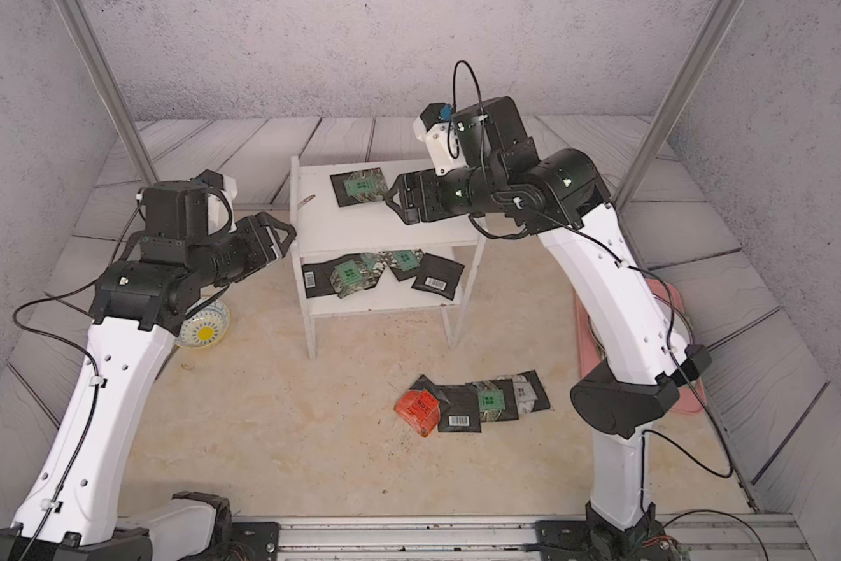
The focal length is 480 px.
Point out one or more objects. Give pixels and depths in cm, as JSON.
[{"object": "black barcode tea bag", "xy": [316, 277], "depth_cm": 89.1}, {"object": "small green tea bag", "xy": [405, 264], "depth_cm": 90.8}, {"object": "metal base rail", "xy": [242, 559], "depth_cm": 73.1}, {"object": "black barcode tea bag", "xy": [434, 275], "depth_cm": 89.2}, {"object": "green crumpled tea bag", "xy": [361, 273], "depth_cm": 88.7}]
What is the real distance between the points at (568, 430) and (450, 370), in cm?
23.3
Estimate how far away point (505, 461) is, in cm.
83.7
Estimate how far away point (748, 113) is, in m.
0.855
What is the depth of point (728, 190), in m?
0.906
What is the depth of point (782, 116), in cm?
78.9
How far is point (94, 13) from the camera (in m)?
0.905
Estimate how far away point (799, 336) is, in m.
0.761
